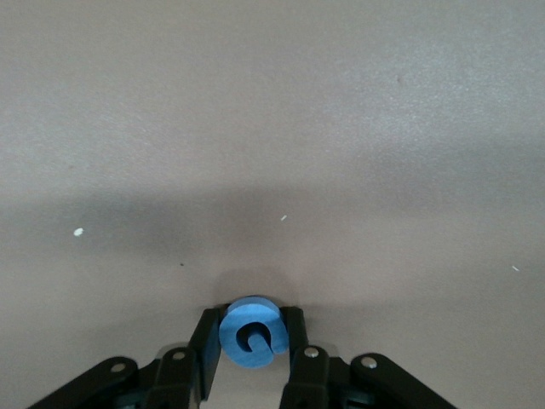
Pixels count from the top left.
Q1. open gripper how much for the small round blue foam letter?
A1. 3.0 cm.

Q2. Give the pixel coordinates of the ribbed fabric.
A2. No ribbed fabric visible.

